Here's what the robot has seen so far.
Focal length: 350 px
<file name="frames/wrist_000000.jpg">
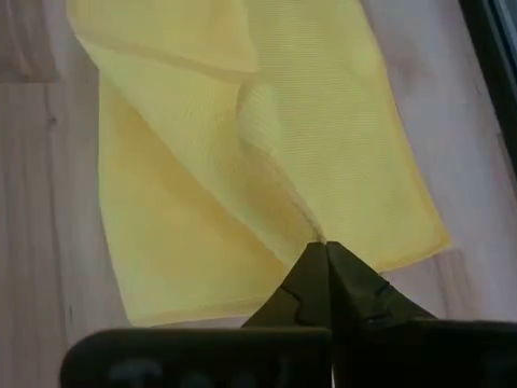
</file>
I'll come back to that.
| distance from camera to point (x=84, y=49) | 21.0 centimetres. |
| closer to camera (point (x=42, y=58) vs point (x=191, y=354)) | Point (x=191, y=354). |
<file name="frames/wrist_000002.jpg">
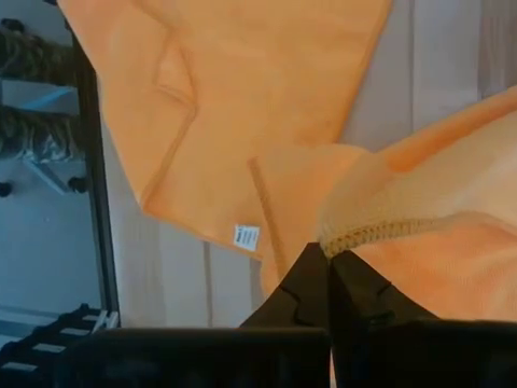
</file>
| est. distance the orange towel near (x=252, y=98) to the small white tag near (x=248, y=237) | 11.6 centimetres. |
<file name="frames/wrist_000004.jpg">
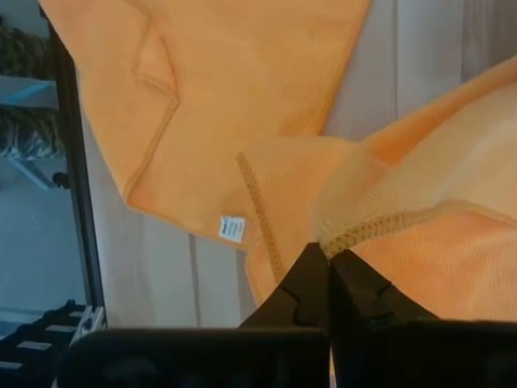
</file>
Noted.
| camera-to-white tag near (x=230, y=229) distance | 30.1 centimetres. |
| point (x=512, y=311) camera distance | 24.2 centimetres. |
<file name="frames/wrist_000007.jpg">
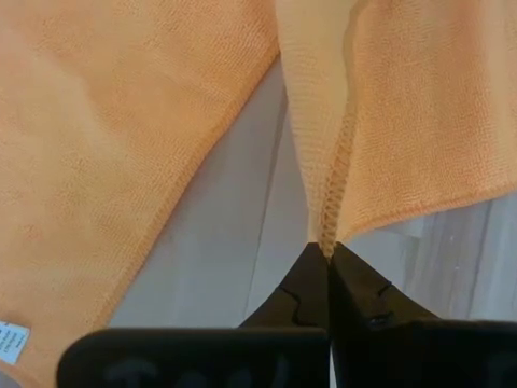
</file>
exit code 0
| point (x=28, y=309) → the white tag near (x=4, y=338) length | 2.2 centimetres. |
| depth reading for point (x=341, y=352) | 7.9 centimetres. |
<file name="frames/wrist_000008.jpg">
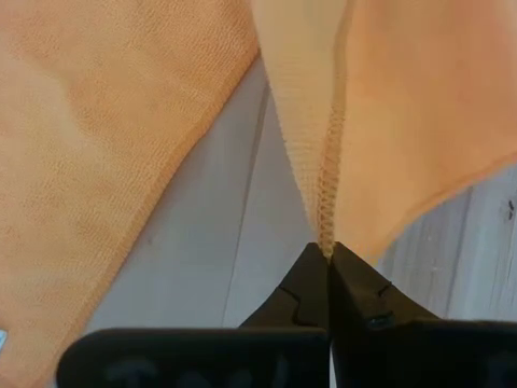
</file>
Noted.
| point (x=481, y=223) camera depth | 18.4 centimetres. |
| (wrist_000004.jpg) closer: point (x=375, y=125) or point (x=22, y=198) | Point (x=375, y=125). |
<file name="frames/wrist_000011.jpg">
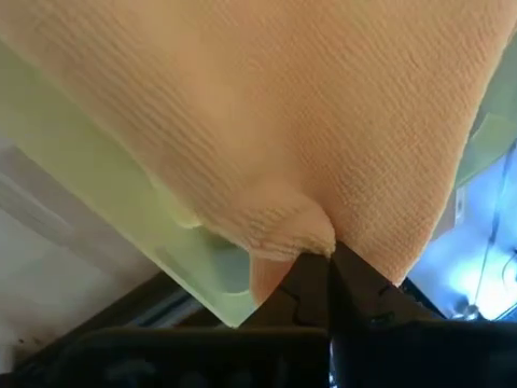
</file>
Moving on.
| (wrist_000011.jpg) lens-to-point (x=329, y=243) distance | 10.2 centimetres. |
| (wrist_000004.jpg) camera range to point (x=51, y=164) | 128.1 centimetres. |
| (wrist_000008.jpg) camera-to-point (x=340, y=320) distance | 7.6 centimetres. |
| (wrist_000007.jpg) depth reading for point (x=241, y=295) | 19.6 centimetres. |
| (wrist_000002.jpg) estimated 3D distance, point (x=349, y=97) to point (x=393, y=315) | 22.8 centimetres. |
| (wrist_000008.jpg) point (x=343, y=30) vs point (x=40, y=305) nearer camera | Point (x=343, y=30). |
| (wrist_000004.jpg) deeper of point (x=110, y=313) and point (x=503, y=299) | Point (x=110, y=313). |
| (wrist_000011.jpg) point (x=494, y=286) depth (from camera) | 335.1 centimetres. |
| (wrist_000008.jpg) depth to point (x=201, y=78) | 19.4 centimetres. |
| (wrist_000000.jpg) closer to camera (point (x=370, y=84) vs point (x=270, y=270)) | Point (x=270, y=270). |
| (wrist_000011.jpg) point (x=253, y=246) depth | 10.6 centimetres. |
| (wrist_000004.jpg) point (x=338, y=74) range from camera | 25.7 centimetres. |
